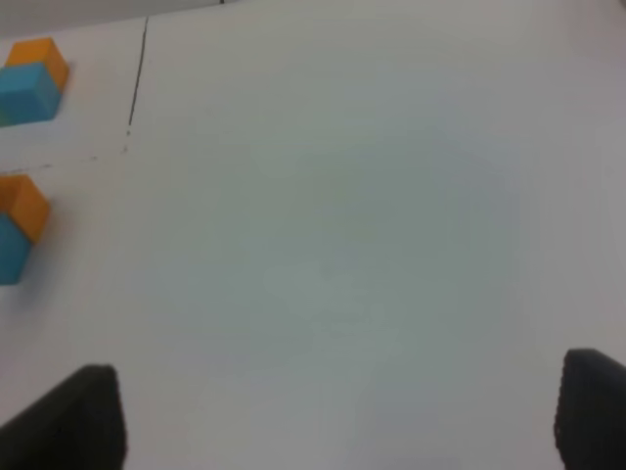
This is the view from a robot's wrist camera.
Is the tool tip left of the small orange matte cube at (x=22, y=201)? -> No.
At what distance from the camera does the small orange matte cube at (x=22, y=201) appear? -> Around 427 mm.
